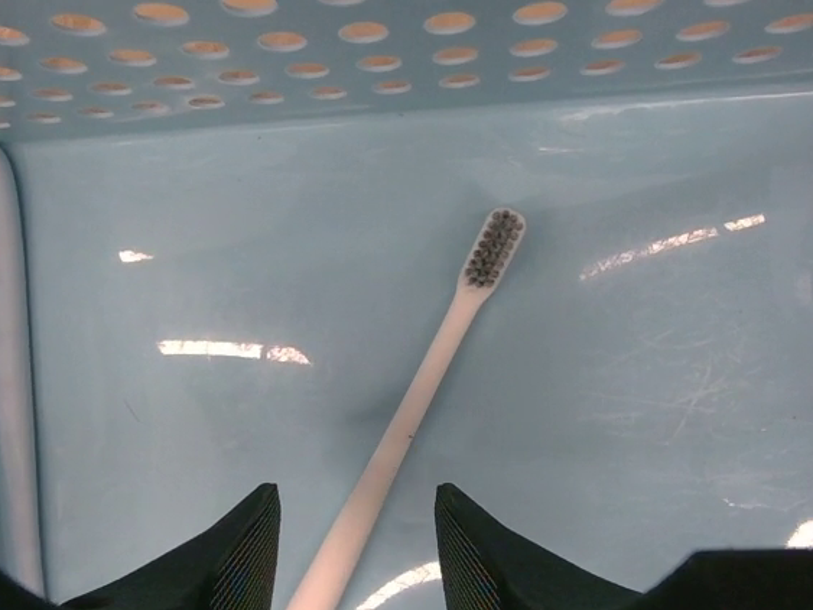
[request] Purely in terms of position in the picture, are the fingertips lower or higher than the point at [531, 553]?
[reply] In the picture, the fingertips appear higher than the point at [531, 553].
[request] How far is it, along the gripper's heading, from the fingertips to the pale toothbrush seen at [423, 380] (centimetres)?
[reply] About 3.3cm along the axis.
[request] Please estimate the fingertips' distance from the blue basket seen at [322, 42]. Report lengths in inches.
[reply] The gap is 3.8in.
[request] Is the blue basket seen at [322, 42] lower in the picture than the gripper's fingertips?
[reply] No.
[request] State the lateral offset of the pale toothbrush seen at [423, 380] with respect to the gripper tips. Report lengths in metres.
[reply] It comes to 0.018m right.
